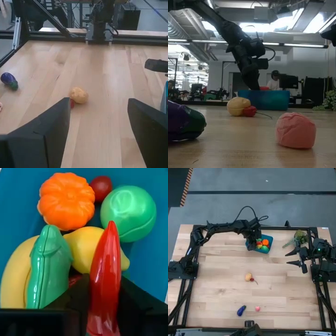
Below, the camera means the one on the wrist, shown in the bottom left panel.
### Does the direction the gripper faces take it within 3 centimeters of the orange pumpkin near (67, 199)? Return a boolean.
false

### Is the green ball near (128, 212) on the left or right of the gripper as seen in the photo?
Should be right.

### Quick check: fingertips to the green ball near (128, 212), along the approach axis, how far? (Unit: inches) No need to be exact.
That'd be 1 inch.

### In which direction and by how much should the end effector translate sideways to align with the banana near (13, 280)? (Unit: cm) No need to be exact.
7 centimeters left, approximately.

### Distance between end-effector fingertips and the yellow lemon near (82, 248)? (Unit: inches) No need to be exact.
Roughly 1 inch.

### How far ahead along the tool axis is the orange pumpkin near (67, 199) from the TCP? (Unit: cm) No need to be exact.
Estimated 3 centimeters.

